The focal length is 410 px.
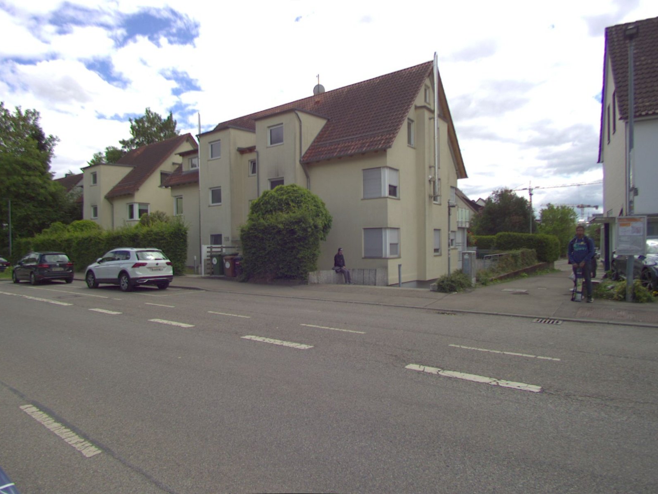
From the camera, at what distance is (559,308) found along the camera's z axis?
9681 millimetres

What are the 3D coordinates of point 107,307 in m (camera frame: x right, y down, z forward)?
(-5.98, 1.60, 10.69)

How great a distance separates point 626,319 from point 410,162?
14.2m

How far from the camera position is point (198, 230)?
27202mm

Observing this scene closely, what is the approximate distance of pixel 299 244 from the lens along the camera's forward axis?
619 inches

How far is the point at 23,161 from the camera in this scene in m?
35.2

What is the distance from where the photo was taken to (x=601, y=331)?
7.59 metres

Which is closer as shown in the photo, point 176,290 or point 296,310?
point 296,310

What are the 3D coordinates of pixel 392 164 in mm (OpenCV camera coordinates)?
(2945, -3771, 19649)

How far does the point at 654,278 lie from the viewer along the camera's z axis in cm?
1052

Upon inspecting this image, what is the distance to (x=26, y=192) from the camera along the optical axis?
35219 mm

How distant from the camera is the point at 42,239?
30225mm

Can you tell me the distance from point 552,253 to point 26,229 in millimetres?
43258

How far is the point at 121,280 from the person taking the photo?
15129mm

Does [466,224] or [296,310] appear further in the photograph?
[466,224]

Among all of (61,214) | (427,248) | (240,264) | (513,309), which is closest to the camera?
(513,309)

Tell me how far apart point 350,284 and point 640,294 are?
29.3 ft

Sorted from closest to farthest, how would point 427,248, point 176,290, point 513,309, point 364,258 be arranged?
1. point 513,309
2. point 176,290
3. point 364,258
4. point 427,248

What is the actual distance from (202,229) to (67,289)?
385 inches

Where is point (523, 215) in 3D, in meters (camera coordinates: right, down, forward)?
(23.00, -3.68, 50.71)

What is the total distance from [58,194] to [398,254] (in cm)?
3486

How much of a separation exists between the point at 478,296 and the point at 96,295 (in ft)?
40.5

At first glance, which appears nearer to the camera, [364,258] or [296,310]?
[296,310]
